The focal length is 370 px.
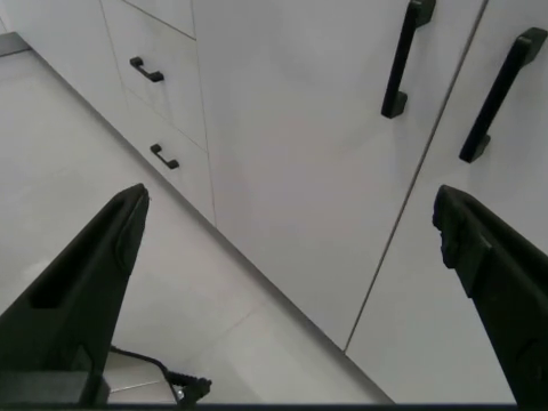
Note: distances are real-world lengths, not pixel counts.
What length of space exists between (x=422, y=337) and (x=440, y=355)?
0.028m

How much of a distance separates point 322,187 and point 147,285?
21.95 inches

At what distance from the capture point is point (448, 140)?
32.2 cm

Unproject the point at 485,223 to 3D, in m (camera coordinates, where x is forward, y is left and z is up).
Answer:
(0.101, -0.057, -0.005)

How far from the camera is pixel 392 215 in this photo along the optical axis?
42.2 cm

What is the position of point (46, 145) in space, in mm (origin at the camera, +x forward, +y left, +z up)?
(1174, 734, 193)

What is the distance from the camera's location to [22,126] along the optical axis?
1.237m

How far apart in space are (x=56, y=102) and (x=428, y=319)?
55.05 inches

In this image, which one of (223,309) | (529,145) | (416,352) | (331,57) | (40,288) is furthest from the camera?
(223,309)

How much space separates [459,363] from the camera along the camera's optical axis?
444mm

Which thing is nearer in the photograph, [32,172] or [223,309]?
[223,309]

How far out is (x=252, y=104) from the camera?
54.5 cm

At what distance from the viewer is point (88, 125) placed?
1.236 m

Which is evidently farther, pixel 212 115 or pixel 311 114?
pixel 212 115

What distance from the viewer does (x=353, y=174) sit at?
44.1cm

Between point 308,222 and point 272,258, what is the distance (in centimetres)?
19.9

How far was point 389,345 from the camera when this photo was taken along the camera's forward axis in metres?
0.550

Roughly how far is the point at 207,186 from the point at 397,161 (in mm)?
507

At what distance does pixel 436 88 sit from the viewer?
1.014 feet

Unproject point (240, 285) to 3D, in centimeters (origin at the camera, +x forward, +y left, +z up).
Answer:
(85.4, 8.0, -18.5)

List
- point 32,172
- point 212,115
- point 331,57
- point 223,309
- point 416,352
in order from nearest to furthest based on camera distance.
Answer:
1. point 331,57
2. point 416,352
3. point 212,115
4. point 223,309
5. point 32,172

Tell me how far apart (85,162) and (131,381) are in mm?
798

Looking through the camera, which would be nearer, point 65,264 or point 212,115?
point 65,264
